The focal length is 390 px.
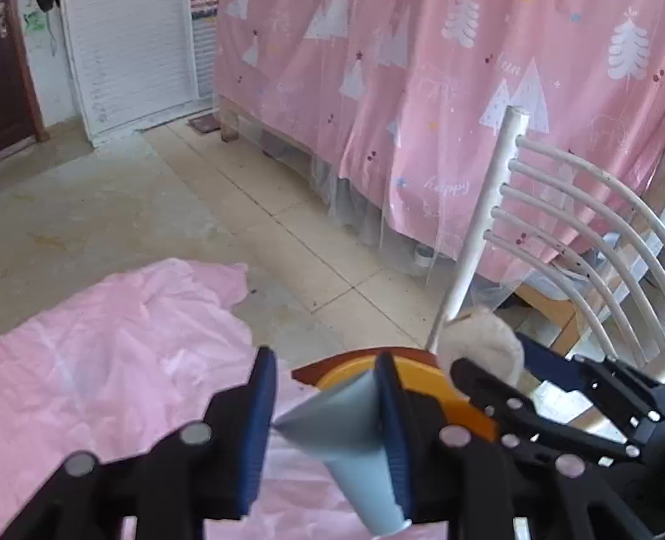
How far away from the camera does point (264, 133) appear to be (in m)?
1.837

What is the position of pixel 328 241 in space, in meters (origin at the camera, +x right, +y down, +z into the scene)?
(-0.014, -0.109, 1.500)

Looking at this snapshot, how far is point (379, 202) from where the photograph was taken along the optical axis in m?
1.285

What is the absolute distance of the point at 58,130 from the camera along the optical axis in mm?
2210

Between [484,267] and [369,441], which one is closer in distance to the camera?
[369,441]

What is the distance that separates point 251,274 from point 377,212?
0.490 m

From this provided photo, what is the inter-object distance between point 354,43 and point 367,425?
135.9cm

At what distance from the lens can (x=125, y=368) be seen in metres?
0.228

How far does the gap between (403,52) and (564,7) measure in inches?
20.73

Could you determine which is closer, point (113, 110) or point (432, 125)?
point (432, 125)

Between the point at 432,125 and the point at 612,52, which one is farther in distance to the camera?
the point at 432,125

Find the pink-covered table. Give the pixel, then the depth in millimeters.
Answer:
(21, 415), 193 millimeters

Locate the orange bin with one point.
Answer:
(469, 410)

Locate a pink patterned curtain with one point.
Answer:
(476, 50)

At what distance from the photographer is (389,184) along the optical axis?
1.197 m

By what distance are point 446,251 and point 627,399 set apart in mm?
1039

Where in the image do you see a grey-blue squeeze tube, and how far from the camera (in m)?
(350, 444), 0.098 m

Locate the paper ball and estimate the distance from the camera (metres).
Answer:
[485, 340], 0.197 metres

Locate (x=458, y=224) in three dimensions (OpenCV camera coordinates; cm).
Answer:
(37.3, -13.6, 111.0)

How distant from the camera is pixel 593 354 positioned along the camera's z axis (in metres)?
1.179

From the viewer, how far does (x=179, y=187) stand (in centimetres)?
172.1

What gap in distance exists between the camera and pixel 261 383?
0.095m
